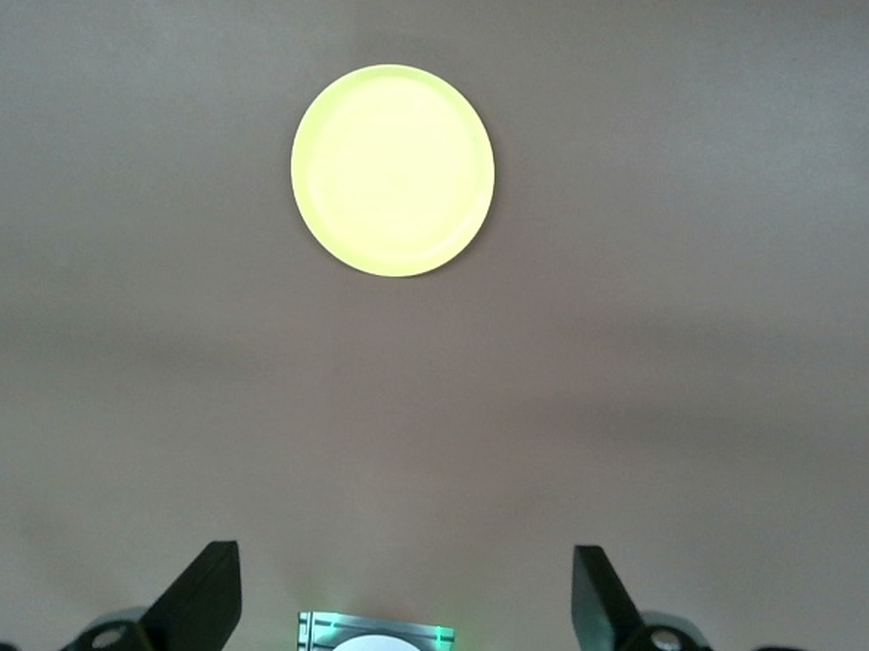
depth of the yellow plate at (394, 170) = 52 centimeters
the yellow plate at (394, 170) up/down from approach axis (gripper frame) = up: 19 centimeters
the yellow plate at (394, 170) lateral offset from jaws = left: 4 centimeters
